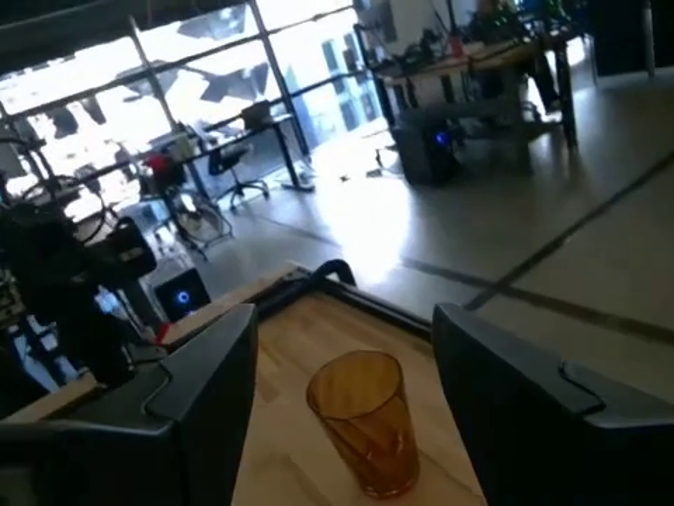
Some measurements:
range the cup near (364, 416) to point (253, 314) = 0.30 meters.
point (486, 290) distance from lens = 2.17 meters.
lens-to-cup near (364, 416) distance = 0.37 meters.
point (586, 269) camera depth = 2.08 meters.
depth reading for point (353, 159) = 4.78 meters.
